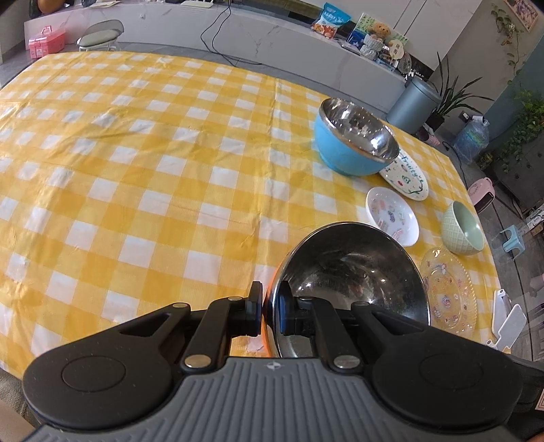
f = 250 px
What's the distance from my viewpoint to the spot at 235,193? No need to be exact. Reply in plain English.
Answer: Depth: 276 millimetres.
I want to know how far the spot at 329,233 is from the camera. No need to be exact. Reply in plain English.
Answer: Close to 165 millimetres.
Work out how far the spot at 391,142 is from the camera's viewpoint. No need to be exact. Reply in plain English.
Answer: The depth is 332 millimetres.
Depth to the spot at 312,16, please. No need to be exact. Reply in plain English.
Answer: Roughly 1285 millimetres.
